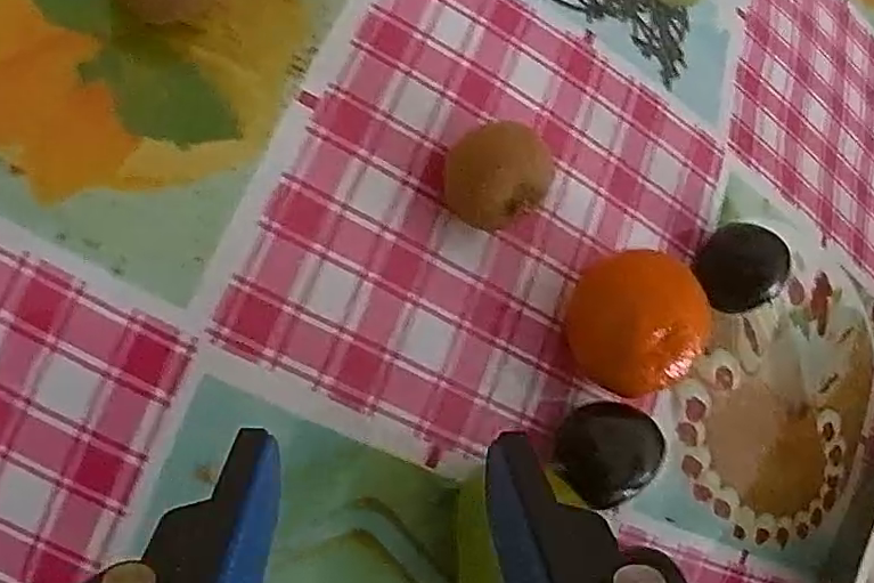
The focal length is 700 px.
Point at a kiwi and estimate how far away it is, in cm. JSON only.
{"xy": [499, 173], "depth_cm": 15.3}
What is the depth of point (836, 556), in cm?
21.1
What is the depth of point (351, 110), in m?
0.167
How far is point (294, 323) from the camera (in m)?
0.155
